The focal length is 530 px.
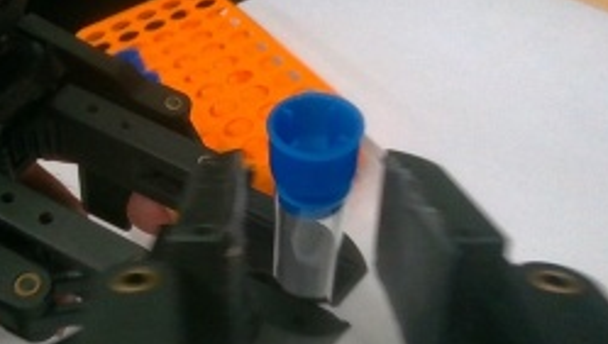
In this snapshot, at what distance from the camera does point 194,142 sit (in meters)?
0.15

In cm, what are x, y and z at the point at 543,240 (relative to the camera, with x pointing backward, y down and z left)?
(-28.5, 3.5, -12.3)

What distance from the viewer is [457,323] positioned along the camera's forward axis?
0.241 feet

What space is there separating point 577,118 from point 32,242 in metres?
0.33

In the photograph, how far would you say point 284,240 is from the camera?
0.11 meters

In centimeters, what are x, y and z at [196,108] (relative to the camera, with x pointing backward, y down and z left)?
(-32.5, -3.9, 6.7)

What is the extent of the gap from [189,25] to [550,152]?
26.6 centimetres

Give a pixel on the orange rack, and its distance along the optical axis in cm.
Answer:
(216, 59), 36.1 cm

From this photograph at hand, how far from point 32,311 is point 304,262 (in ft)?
0.19

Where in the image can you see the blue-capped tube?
(311, 196)

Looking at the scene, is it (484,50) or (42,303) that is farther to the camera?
(484,50)

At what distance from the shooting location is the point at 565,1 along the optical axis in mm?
436

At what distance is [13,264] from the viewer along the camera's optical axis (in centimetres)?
10.9

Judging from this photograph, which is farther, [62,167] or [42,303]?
[62,167]

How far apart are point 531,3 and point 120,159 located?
398mm

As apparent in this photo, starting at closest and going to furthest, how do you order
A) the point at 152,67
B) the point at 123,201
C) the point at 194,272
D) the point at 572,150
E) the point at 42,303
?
the point at 194,272, the point at 42,303, the point at 123,201, the point at 572,150, the point at 152,67

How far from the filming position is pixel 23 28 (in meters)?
0.15

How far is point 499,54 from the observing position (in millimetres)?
400

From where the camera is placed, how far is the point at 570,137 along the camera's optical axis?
1.093 ft
